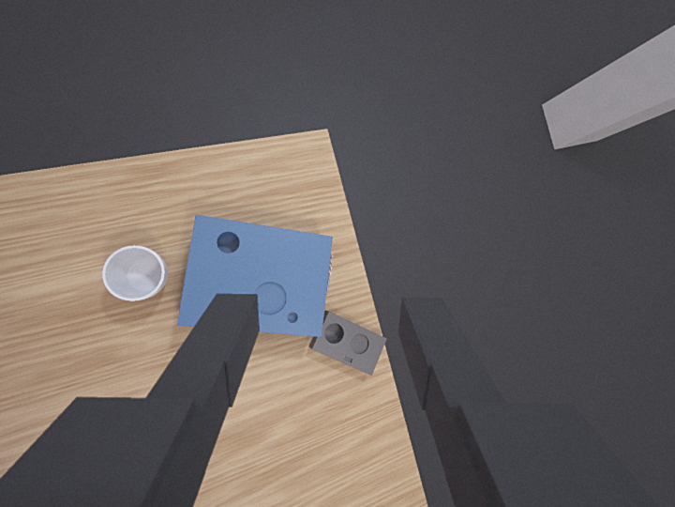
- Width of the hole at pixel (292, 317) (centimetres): 1.4
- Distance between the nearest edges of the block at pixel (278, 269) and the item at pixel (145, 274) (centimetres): 2.4
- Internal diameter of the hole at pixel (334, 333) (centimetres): 2.9
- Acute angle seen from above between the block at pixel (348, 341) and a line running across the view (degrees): 25
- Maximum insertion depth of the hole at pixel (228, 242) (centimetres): 3.0
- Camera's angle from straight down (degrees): 17
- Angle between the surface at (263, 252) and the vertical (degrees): 90
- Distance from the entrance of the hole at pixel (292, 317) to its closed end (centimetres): 0.9
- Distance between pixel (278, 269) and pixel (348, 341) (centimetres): 15.1
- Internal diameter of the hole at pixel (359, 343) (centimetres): 2.9
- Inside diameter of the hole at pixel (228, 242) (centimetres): 2.7
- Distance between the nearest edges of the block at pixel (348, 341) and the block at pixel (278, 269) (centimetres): 0.6
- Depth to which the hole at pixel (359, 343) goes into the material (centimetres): 0.5
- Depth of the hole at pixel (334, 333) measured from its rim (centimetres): 2.2
